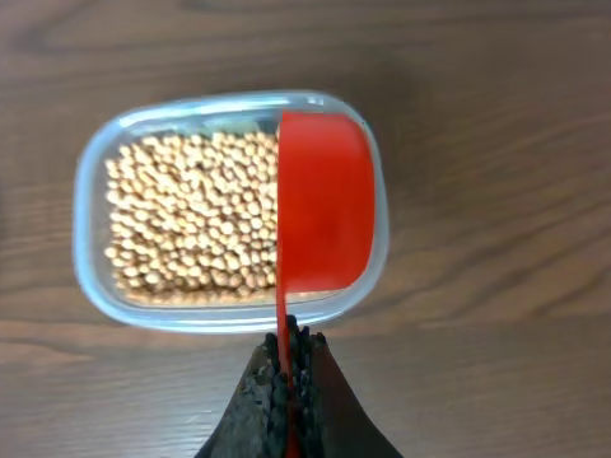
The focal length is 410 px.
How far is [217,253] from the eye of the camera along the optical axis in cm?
22.5

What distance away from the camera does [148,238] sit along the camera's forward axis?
224mm

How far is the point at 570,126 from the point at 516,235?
0.083 meters

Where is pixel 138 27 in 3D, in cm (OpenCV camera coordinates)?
(-12.7, -15.4, 30.4)

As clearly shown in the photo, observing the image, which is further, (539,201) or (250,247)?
(539,201)

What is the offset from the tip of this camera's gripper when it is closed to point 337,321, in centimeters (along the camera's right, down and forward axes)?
(2.7, 2.4, 17.1)

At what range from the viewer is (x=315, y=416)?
63 mm

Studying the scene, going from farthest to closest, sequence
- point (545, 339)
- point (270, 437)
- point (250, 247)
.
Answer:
1. point (545, 339)
2. point (250, 247)
3. point (270, 437)

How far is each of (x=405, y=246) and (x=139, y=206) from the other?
16.5 cm

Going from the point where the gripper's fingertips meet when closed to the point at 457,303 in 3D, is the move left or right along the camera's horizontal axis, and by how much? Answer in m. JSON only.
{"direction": "right", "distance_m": 0.101}

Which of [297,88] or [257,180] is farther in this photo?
[297,88]

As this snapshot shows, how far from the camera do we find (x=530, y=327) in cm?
26.1

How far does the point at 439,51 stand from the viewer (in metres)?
0.291

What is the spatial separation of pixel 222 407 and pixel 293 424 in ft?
0.716

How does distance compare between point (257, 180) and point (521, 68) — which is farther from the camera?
point (521, 68)

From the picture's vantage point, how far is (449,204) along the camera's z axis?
0.275m

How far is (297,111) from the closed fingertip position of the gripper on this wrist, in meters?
0.154

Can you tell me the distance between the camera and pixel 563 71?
286mm

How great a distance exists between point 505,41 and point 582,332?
7.74 inches

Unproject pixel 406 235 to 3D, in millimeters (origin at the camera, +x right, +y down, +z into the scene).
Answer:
(65, 4, 272)

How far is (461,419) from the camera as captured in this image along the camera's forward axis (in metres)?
0.253

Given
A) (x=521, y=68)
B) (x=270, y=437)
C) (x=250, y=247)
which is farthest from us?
(x=521, y=68)

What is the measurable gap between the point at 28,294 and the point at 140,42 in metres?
0.201

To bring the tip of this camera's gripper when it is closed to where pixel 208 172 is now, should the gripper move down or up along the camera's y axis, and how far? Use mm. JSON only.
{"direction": "up", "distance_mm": 66}

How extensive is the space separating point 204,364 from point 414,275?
0.147 m

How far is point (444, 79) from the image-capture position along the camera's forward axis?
0.945 feet

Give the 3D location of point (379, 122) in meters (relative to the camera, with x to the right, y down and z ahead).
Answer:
(0.050, -0.072, 0.285)
